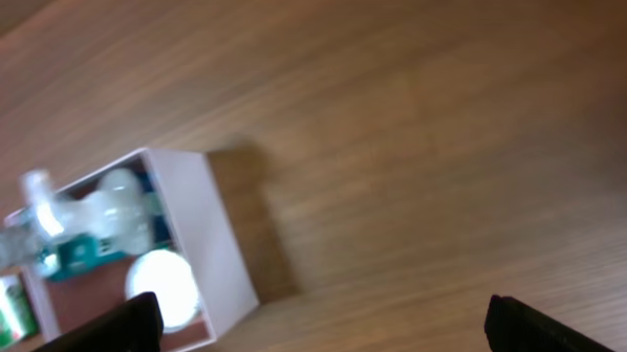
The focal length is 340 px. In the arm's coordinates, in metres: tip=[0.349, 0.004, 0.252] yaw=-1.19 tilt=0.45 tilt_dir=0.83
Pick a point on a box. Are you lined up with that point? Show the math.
Box: at (70, 301)
Spot straight below the gripper: (385, 212)
Error right in the image: about -0.344 m
Error up in the image: about -0.104 m
Image right, in the arm's axes = (cos(yaw), sin(yaw)) = (cos(-1.19), sin(-1.19)) = (0.372, -0.928)
Image up, in the arm's axes = (-sin(yaw), cos(yaw)) = (0.928, 0.372)
Move = error right * image right + error up * image up = -0.344 * (0.372, -0.928) + (-0.104) * (0.928, 0.372) = (-0.224, 0.281) m
Target = tip + move = (0.349, 0.004) + (-0.224, 0.281) = (0.125, 0.285) m
Distance to move = sqrt((-0.224)^2 + 0.281^2) = 0.359 m
Lined up (within 0.02 m)? 0.359 >= 0.02, so no
